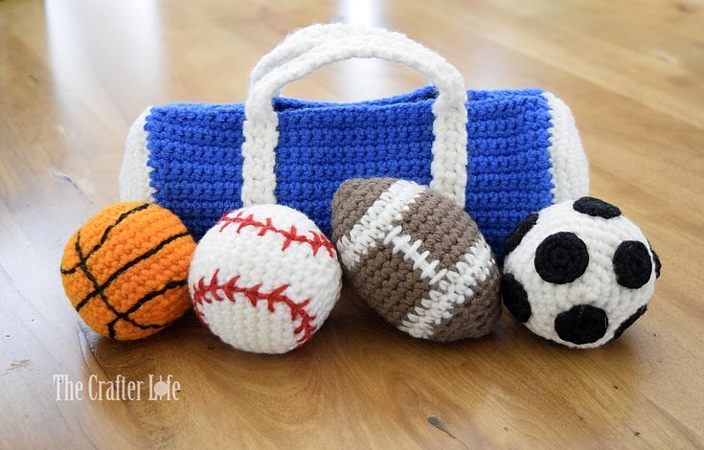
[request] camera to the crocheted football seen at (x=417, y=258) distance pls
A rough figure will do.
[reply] 56 cm.
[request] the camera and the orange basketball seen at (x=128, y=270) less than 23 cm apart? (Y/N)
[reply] N.
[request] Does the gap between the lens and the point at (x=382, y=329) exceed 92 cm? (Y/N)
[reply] N.
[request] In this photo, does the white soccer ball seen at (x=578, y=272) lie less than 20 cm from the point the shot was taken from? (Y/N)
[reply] N.
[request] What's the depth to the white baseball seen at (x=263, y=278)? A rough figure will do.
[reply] 55 cm.
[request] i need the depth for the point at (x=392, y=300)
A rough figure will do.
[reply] 57 cm.
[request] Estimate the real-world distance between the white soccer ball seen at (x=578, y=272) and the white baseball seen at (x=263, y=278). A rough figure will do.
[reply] 15 cm.
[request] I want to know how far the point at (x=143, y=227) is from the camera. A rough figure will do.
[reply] 57 cm.
